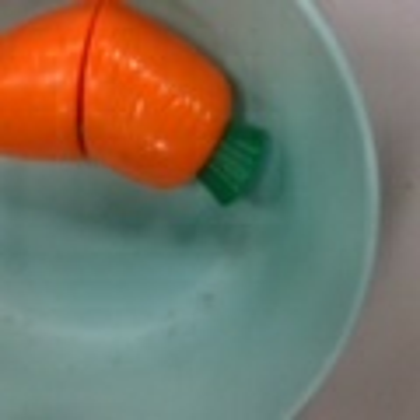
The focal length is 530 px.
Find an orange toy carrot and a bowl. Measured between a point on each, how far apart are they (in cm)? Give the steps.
Orange toy carrot: pixel (106, 82), depth ≈ 10.9 cm
Bowl: pixel (120, 299), depth ≈ 15.3 cm
Offset in the image plane ≈ 5.1 cm
Depth offset = 15.3 - 10.9 = 4.4 cm
Total distance = √(offset in the image plane² + depth offset²) = √(5.1² + 4.4²) = 6.7 cm
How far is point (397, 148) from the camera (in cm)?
14.8
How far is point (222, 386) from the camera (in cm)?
13.1
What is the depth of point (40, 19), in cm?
11.6
